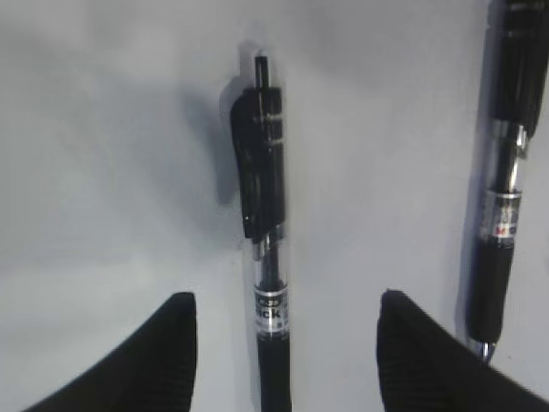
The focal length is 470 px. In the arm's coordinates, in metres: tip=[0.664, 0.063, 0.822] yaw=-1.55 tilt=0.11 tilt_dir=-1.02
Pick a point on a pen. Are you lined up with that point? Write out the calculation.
Pen: pixel (530, 10)
Where the gripper would land: (277, 264)
Offset right in the picture ≈ 0.073 m
Offset up in the picture ≈ 0.079 m
Picture right, in the arm's axes = (cos(yaw), sin(yaw)) = (cos(-1.55), sin(-1.55)) = (0.021, -1.000)
Picture up, in the arm's axes = (-sin(yaw), cos(yaw)) = (1.000, 0.021)
Move = offset right × picture right + offset up × picture up = 0.073 × (0.021, -1.000) + 0.079 × (1.000, 0.021) = (0.081, -0.071) m
New position = tip + move = (0.664, 0.063) + (0.081, -0.071) = (0.745, -0.008) m
Length of the move = √(0.081² + (-0.071)²) = 0.108 m
Lined up (within 0.02 m)? 0.108 ≥ 0.02, so no
